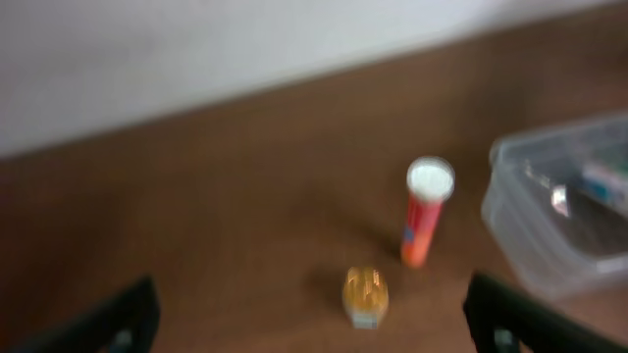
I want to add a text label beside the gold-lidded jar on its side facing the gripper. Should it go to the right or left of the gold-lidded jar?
Left
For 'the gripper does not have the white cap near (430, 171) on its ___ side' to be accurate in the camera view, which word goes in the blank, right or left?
Left
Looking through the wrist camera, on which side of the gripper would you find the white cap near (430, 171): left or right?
Right
